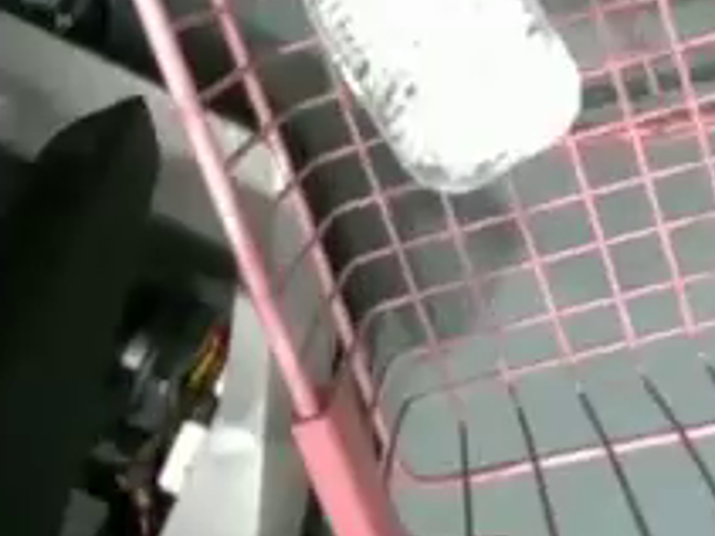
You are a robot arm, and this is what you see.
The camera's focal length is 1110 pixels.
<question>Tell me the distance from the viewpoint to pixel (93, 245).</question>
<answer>112 mm.</answer>
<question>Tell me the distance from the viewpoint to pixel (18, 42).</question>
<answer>857 mm.</answer>
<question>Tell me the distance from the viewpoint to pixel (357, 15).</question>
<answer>344 mm.</answer>
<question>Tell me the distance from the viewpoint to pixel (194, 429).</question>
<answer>885 mm.</answer>
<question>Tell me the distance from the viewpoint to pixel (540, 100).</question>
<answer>345 mm.</answer>
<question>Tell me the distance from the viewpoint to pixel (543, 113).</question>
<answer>348 mm.</answer>
